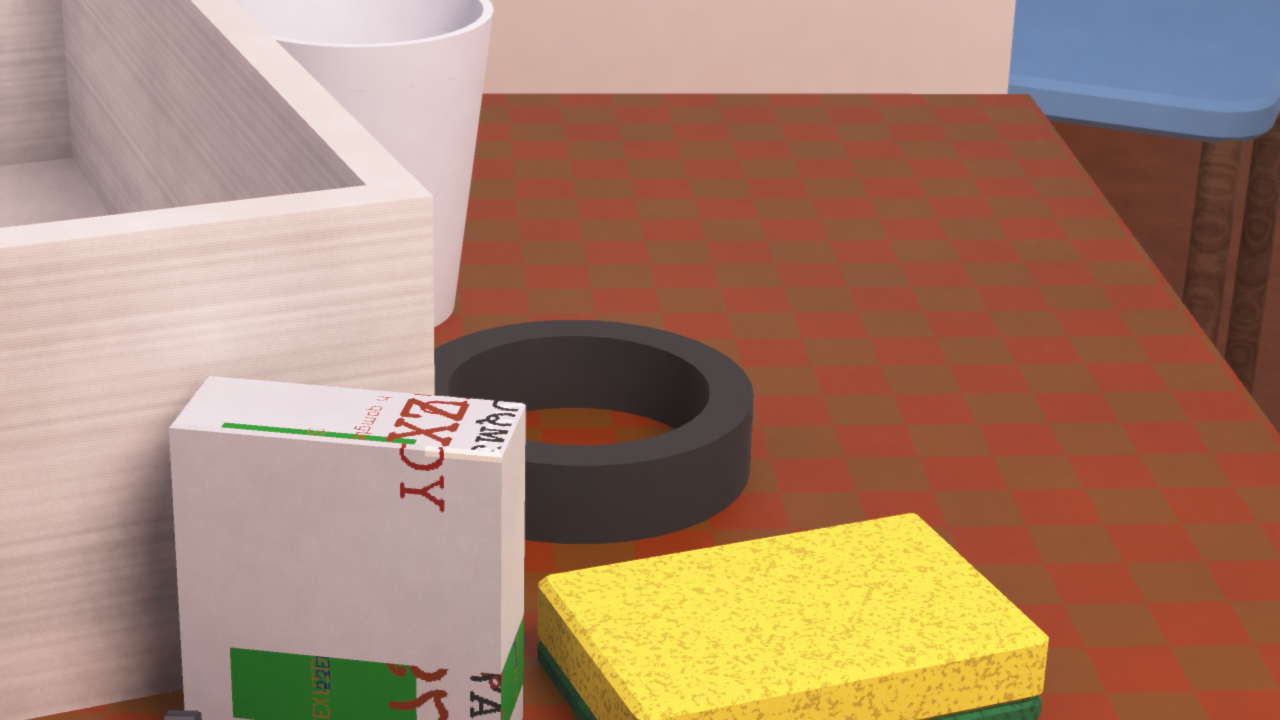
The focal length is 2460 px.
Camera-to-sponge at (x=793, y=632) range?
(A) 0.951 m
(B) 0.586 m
(B)
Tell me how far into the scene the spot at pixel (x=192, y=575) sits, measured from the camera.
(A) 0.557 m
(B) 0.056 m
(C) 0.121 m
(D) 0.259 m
(A)
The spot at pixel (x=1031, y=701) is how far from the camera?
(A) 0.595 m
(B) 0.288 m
(A)
